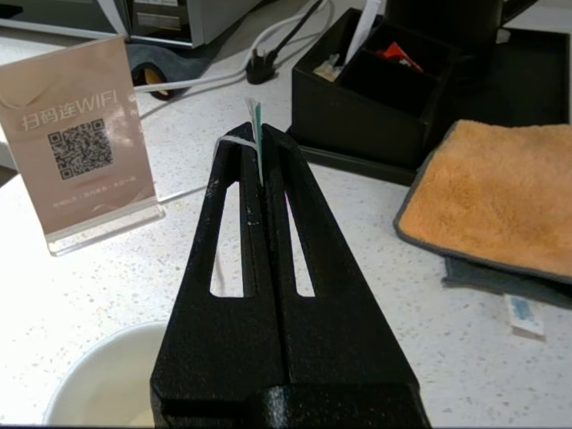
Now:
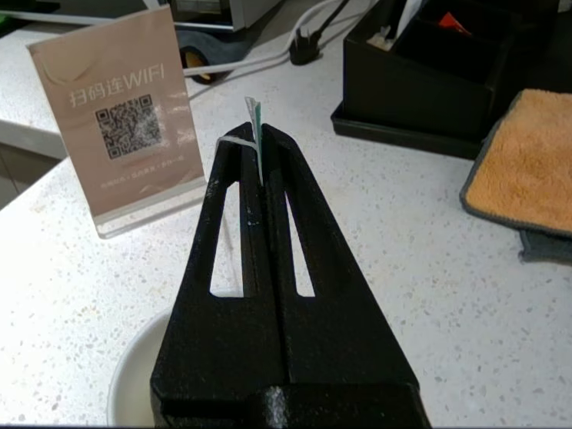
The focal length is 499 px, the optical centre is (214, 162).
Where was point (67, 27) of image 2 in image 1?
[28, 34]
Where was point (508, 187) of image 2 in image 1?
[437, 215]
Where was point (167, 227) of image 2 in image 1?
[117, 246]
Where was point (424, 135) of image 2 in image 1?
[365, 162]
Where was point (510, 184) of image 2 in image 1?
[439, 213]
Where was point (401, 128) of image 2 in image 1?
[345, 153]
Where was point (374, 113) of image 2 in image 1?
[320, 138]
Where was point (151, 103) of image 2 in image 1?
[104, 127]
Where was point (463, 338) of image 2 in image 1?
hidden
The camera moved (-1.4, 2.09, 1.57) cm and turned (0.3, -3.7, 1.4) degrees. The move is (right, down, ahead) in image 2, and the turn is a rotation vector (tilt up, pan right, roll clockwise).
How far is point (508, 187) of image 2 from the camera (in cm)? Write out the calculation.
Same point in image 1: (437, 215)
Lens distortion: small
With the camera's turn undone = (437, 215) rotated by (-0.3, 3.7, -1.4) degrees = (478, 213)
Parallax in x = 478 − 508 = -30 px
Pixels from centre = 478 − 214 = 264 px
Depth = (focal length × move right − pixels from centre × move ahead) ÷ parallax = (499 × (-1.4) − 264 × 1.57) ÷ (-30) = (-698.6 − 414.48) ÷ (-30) = -1113.08 ÷ (-30) = 37.1 cm
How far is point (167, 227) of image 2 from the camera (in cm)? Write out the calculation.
Same point in image 1: (117, 246)
Lens distortion: small
With the camera's turn undone = (117, 246) rotated by (-0.3, 3.7, -1.4) degrees = (152, 250)
Parallax in y = 250 − 227 = 23 px
Pixels from centre = 250 − 162 = 88 px
Depth = (focal length × move down − pixels from centre × move ahead) ÷ parallax = (499 × 2.09 − 88 × 1.57) ÷ 23 = (1042.91 − 138.16) ÷ 23 = 904.75 ÷ 23 = 39.3 cm
